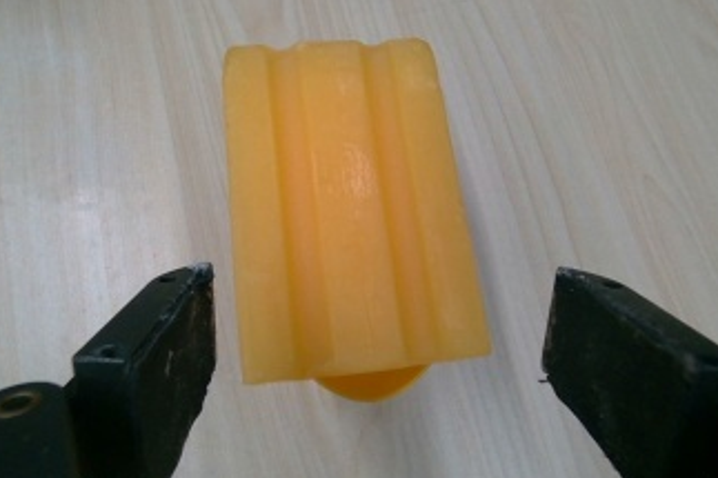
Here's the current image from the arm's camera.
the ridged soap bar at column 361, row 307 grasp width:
7.0 cm
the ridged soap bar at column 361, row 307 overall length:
11.9 cm
